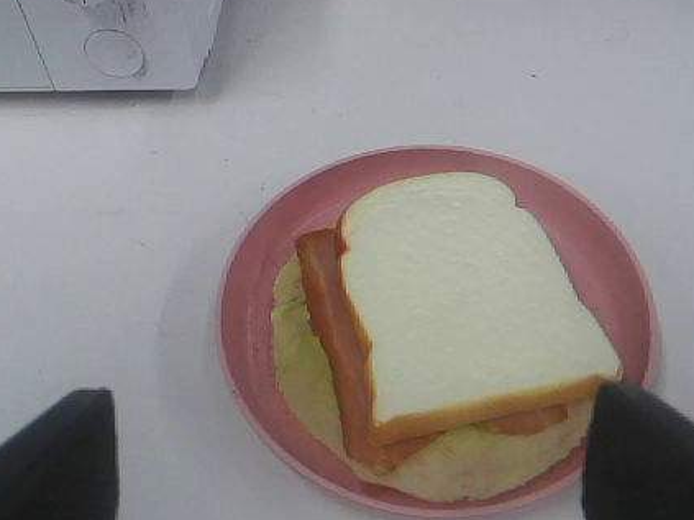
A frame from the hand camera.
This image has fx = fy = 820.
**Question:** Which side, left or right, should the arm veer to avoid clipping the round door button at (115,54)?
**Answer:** right

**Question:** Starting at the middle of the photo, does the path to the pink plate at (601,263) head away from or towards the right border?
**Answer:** towards

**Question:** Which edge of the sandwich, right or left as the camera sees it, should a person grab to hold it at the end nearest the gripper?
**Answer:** left

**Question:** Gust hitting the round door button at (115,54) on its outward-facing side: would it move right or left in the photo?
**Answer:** right

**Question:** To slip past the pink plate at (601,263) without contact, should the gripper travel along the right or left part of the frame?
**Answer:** left

